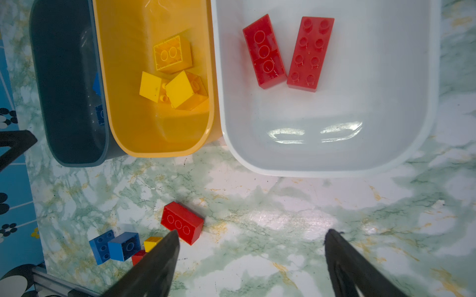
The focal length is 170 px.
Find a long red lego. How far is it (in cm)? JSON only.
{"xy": [316, 27], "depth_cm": 16.6}
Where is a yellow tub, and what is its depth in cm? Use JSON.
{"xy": [154, 131], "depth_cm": 26.7}
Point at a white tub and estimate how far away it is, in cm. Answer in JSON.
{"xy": [351, 129], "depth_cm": 18.1}
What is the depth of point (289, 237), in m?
0.22
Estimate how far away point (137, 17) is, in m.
0.25
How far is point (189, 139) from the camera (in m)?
0.25
